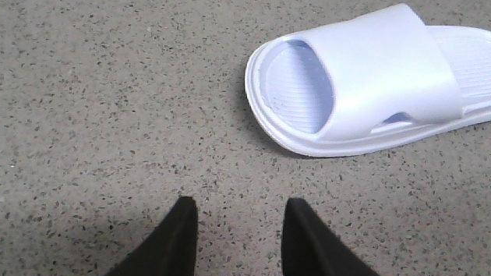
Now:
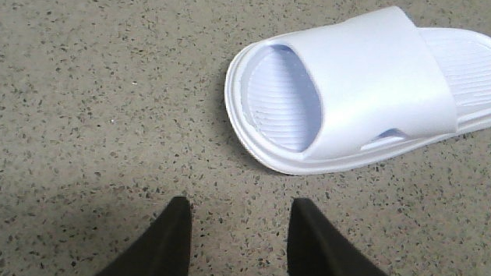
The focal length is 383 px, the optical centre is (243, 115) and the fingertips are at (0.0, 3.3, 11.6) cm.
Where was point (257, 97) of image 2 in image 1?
[274, 86]
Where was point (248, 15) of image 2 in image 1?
[266, 18]
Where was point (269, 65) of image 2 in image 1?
[285, 59]
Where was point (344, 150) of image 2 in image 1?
[356, 132]
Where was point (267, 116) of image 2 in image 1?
[284, 103]
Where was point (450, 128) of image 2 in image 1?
[455, 112]
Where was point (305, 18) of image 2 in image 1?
[319, 20]
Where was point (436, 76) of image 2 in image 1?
[441, 64]
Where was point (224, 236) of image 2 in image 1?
[244, 209]
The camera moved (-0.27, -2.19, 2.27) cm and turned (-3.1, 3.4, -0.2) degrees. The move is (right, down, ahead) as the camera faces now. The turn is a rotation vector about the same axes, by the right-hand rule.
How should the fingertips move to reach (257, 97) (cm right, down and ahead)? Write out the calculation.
In image 1: (274, 86)
Lens distortion: small
Corrected for the turn = (274, 86) rotated by (3.1, -3.4, 0.2) degrees = (251, 65)
Disparity in y = 65 − 97 = -32 px
Pixels from centre = 65 − 115 = -50 px
Depth = (focal length × move down − pixels from centre × move ahead) ÷ disparity = (383 × (-2.19) − (-50) × 2.27) ÷ (-32) = (-838.77 − (-113.5)) ÷ (-32) = -725.27 ÷ (-32) = 22.7 cm
Right of the camera = (x − centre x) × depth ÷ focal length = (257 − 243) × 22.7 ÷ 383 = 0.8 cm
Down from the camera = (y − centre y) × depth ÷ focal length = (97 − 115) × 22.7 ÷ 383 = -1.1 cm
Offset = (right, down, depth) − fingertips = (0.8, -1.1, 22.7) − (0.0, 3.3, 11.6) = (0.8, -4.4, 11.1) cm
Would closing now pinch that exact spot? no
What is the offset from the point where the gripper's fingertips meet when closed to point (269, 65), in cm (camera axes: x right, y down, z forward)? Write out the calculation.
In image 1: (285, 59)
Lens distortion: small
Corrected for the turn = (285, 59) rotated by (3.1, -3.4, 0.2) degrees = (263, 38)
Disparity in y = 38 − 65 = -27 px
Pixels from centre = 38 − 115 = -77 px
Depth = (focal length × move down − pixels from centre × move ahead) ÷ disparity = (383 × (-2.19) − (-77) × 2.27) ÷ (-27) = (-838.77 − (-174.79)) ÷ (-27) = -663.98 ÷ (-27) = 24.6 cm
Right of the camera = (x − centre x) × depth ÷ focal length = (269 − 243) × 24.6 ÷ 383 = 1.7 cm
Down from the camera = (y − centre y) × depth ÷ focal length = (65 − 115) × 24.6 ÷ 383 = -3.2 cm
Offset = (right, down, depth) − fingertips = (1.7, -3.2, 24.6) − (0.0, 3.3, 11.6) = (1.7, -6.5, 13.0) cm
Would closing now pinch that exact spot? no
